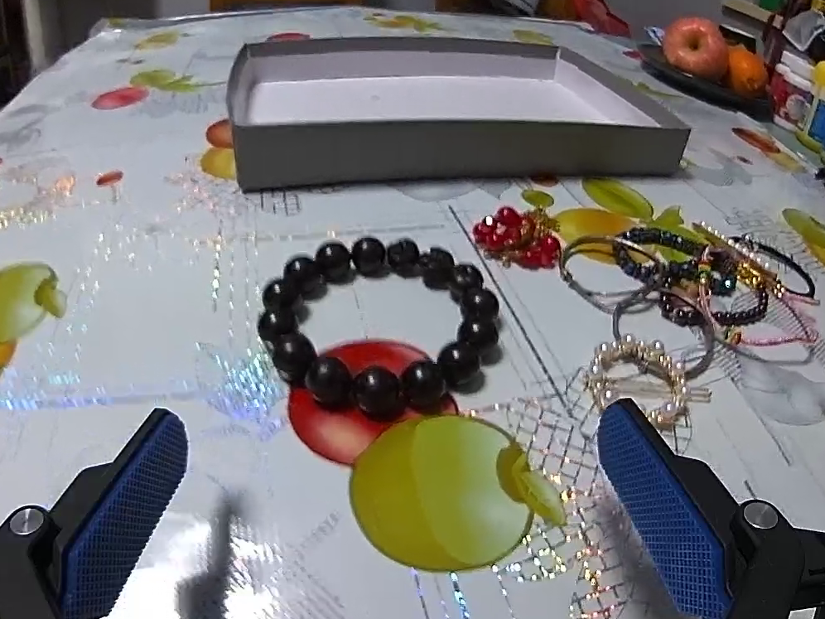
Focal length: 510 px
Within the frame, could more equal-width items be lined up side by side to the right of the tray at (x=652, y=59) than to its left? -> no
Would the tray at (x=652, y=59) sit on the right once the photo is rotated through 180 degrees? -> no
